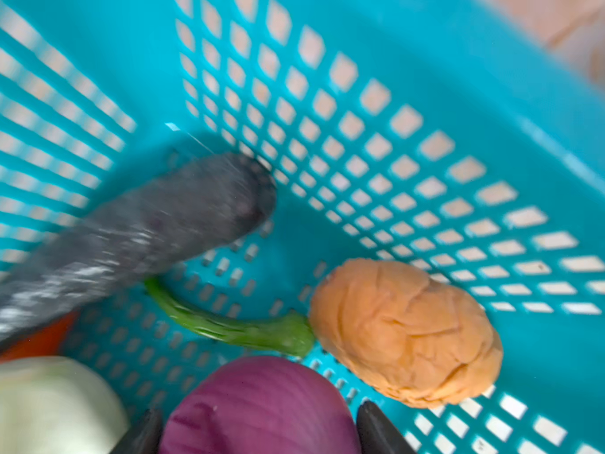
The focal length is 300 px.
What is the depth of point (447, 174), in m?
0.091
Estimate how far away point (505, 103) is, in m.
0.066
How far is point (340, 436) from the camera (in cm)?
7.8
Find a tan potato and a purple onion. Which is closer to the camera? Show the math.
Tan potato: at (408, 333), depth ≈ 11.0 cm
Purple onion: at (261, 448), depth ≈ 7.0 cm
Comparison: 7.0 < 11.0
Answer: purple onion
